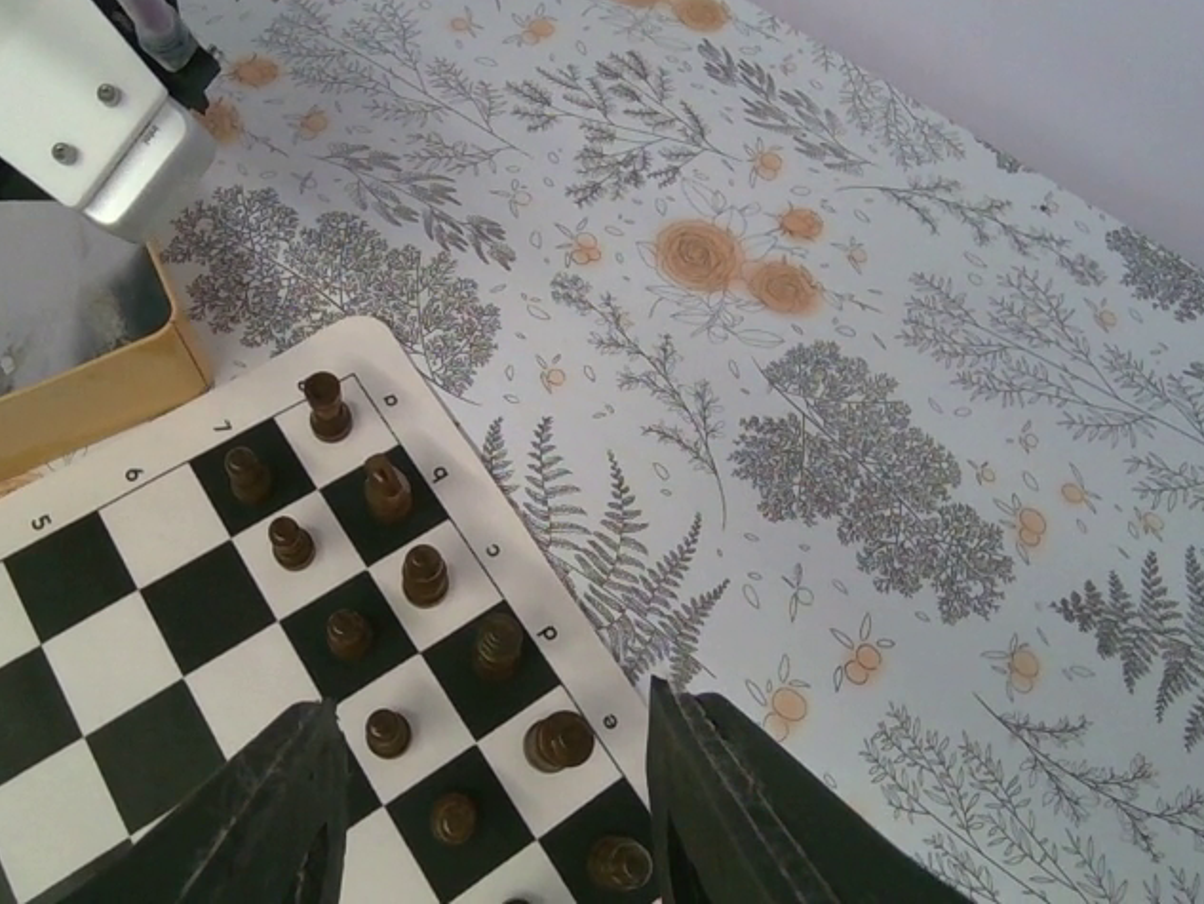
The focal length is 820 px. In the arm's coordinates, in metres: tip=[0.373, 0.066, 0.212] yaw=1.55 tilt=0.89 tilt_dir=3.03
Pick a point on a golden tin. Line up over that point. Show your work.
Golden tin: at (31, 419)
Spot straight below the gripper: (458, 804)
Gap right in the picture ≈ -0.154 m
Gap up in the picture ≈ 0.121 m
Picture right, in the arm's axes = (cos(yaw), sin(yaw)) = (cos(1.55), sin(1.55)) = (0.021, 1.000)
Picture up, in the arm's axes = (-sin(yaw), cos(yaw)) = (-1.000, 0.021)
Move = gap right * picture right + gap up * picture up = -0.154 * (0.021, 1.000) + 0.121 * (-1.000, 0.021) = (-0.124, -0.151) m
Target = tip + move = (0.373, 0.066) + (-0.124, -0.151) = (0.249, -0.085) m
Distance to move = sqrt((-0.124)^2 + (-0.151)^2) = 0.195 m
Lined up already (within 0.02 m)? 0.195 >= 0.02, so no
